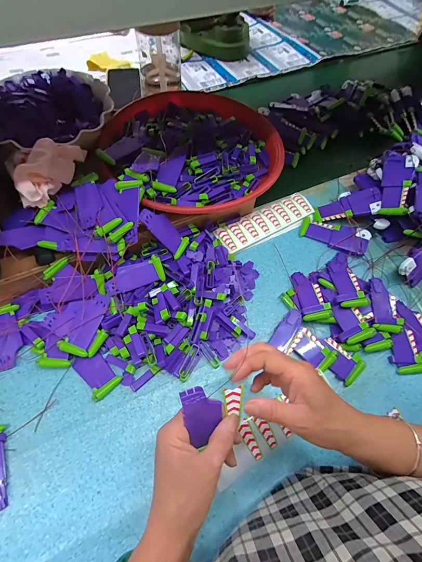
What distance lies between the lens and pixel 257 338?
0.44 m

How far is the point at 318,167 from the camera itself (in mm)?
652

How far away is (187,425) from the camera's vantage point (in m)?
0.27

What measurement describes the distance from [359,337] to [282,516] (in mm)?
255

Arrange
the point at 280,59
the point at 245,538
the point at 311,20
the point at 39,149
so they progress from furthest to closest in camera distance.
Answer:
the point at 311,20 > the point at 280,59 > the point at 39,149 > the point at 245,538

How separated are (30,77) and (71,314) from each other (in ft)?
1.49

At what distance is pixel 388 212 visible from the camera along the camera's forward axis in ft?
1.64

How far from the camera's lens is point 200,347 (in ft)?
1.38

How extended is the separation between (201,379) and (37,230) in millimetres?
318

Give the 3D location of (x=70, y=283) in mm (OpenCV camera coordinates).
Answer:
(-202, 3, 415)

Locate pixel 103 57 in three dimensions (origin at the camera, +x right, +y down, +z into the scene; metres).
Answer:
(-0.299, -0.622, 0.806)

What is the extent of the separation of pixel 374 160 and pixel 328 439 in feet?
1.82

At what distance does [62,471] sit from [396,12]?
1676mm

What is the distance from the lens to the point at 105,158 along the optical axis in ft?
1.53

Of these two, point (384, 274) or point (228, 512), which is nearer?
point (228, 512)

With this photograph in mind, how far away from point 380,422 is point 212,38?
40.24 inches

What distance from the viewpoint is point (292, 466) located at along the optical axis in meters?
0.36

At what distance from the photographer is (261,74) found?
0.80 metres

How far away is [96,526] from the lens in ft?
1.08

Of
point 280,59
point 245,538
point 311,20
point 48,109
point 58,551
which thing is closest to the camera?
point 245,538

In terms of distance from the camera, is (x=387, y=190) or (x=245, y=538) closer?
(x=245, y=538)

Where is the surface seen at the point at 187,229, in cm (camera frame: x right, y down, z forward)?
(-3.9, -8.5, 47.3)

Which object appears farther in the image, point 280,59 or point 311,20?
point 311,20
